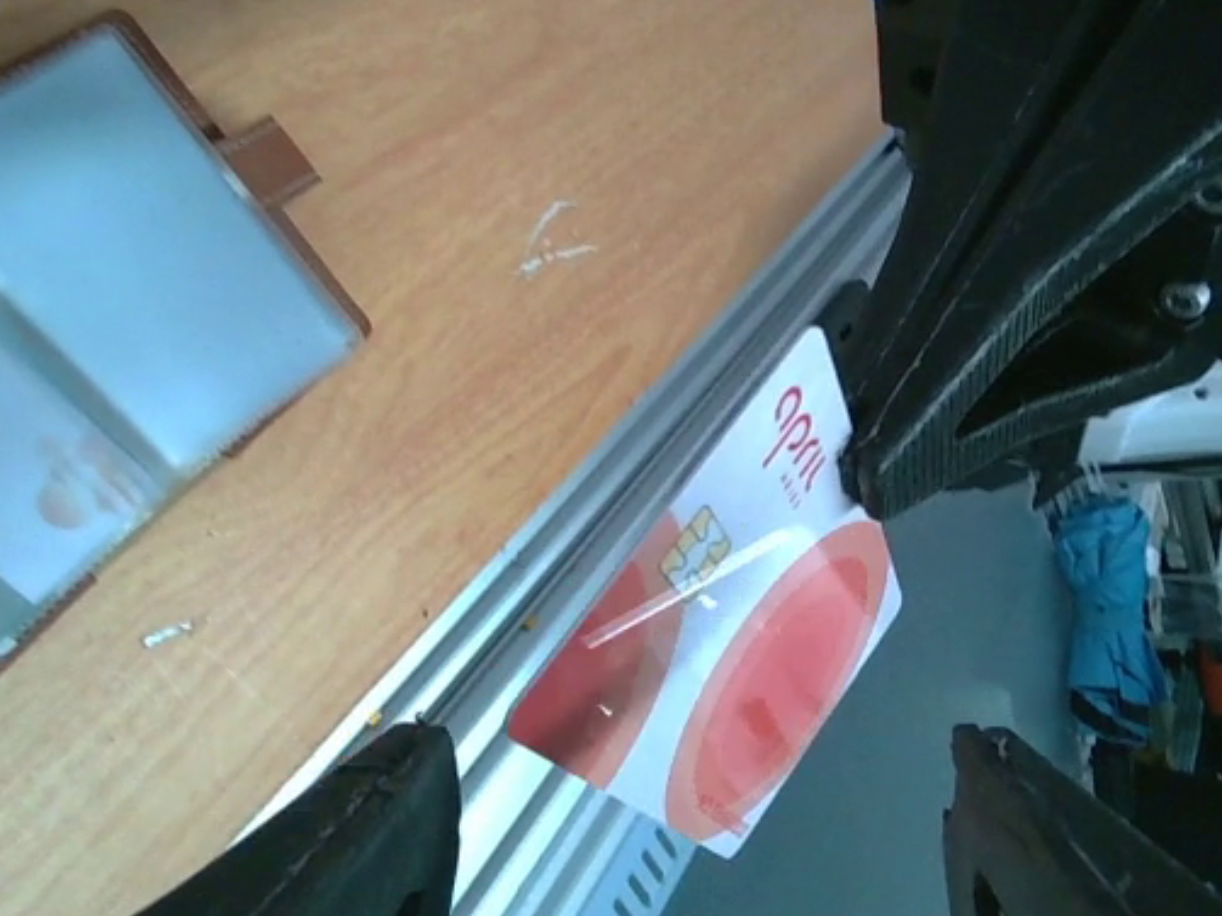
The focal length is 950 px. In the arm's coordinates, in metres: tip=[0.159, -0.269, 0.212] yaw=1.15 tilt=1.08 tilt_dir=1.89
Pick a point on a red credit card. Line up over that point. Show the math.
Red credit card: pixel (727, 666)
Spot straight below the gripper: (576, 758)
Offset right in the image ≈ 0.025 m
Offset up in the image ≈ 0.009 m
Image right, in the arm's axes = (cos(yaw), sin(yaw)) = (cos(1.15), sin(1.15)) = (0.408, 0.913)
Image up, in the arm's axes = (-sin(yaw), cos(yaw)) = (-0.913, 0.408)
Move = offset right × image right + offset up × image up = 0.025 × (0.408, 0.913) + 0.009 × (-0.913, 0.408) = (0.002, 0.026) m
Target = tip + move = (0.159, -0.269) + (0.002, 0.026) = (0.161, -0.243) m
Distance to move = √(0.002² + 0.026²) = 0.026 m
Lined up before moving (within 0.02 m)? 0.026 ≥ 0.02, so no
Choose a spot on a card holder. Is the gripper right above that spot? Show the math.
Card holder: pixel (122, 275)
Spot straight below the gripper: (576, 758)
Offset right in the image ≈ 0.010 m (measured parallel to the ground, though from here the point appears left of the landing spot)
Offset up in the image ≈ 0.095 m
Image right, in the arm's axes = (cos(yaw), sin(yaw)) = (cos(1.15), sin(1.15)) = (0.408, 0.913)
Image up, in the arm's axes = (-sin(yaw), cos(yaw)) = (-0.913, 0.408)
Move = offset right × image right + offset up × image up = 0.010 × (0.408, 0.913) + 0.095 × (-0.913, 0.408) = (-0.083, 0.048) m
Target = tip + move = (0.159, -0.269) + (-0.083, 0.048) = (0.076, -0.221) m
Distance to move = √((-0.083)² + 0.048²) = 0.096 m
Lined up (within 0.02 m)? 0.096 ≥ 0.02, so no
